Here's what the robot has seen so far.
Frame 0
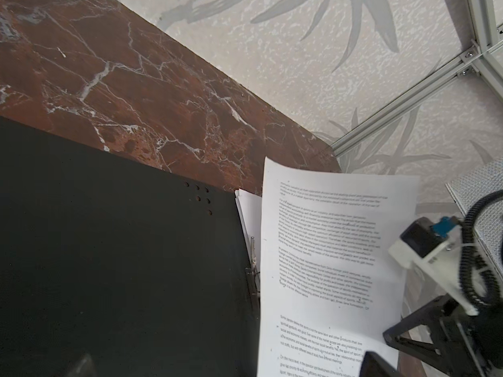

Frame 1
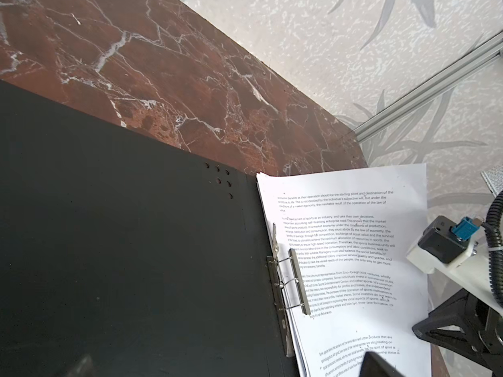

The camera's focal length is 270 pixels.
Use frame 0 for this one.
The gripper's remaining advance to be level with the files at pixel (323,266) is 22.0 centimeters.
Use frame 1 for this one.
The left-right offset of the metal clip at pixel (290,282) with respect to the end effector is 7.8 centimeters to the right.
